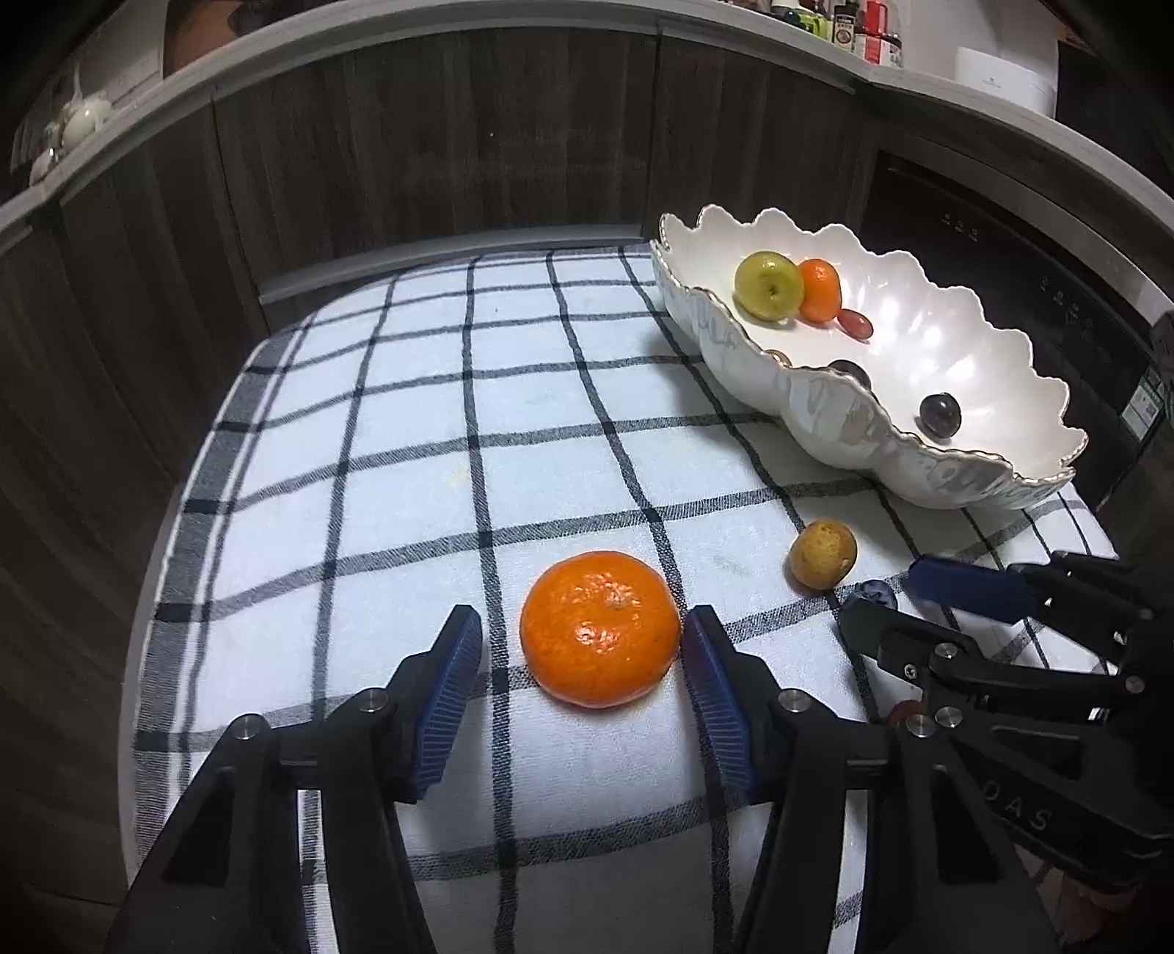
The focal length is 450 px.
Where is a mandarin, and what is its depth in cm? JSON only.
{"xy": [600, 630], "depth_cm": 10.6}
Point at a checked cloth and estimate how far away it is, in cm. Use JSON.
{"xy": [412, 470], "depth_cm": 17.8}
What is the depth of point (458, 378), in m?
0.221
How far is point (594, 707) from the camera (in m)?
0.111
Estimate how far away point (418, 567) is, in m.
0.150
